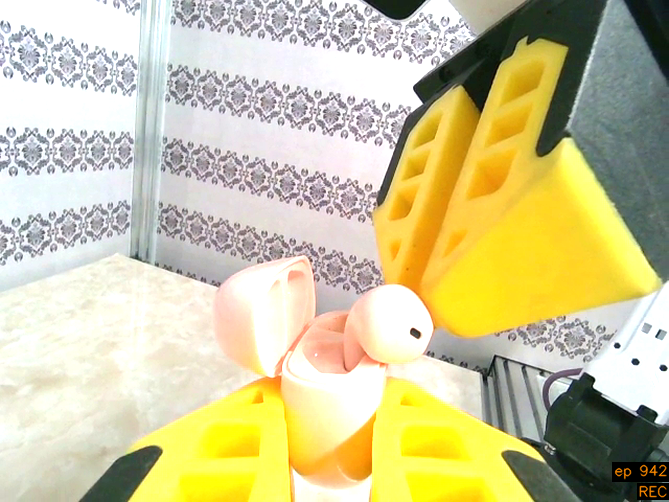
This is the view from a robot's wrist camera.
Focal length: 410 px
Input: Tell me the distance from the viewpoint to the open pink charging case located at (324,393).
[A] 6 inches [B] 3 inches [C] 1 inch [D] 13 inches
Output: B
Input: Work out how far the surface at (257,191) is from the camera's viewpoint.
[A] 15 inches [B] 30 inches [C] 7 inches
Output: B
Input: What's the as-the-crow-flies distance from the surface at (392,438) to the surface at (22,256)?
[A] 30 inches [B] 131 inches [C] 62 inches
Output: A
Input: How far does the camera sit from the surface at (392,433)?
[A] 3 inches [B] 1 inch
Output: A
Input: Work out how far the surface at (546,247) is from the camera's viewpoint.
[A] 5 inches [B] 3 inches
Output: B
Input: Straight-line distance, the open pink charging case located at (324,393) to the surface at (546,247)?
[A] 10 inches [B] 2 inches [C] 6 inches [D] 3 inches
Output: B
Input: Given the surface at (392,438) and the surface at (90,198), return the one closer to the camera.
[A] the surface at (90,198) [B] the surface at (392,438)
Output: B
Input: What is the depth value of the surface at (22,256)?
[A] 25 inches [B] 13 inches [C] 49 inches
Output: A
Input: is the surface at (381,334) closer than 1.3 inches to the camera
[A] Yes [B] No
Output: B
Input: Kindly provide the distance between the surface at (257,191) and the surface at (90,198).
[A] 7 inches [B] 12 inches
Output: B
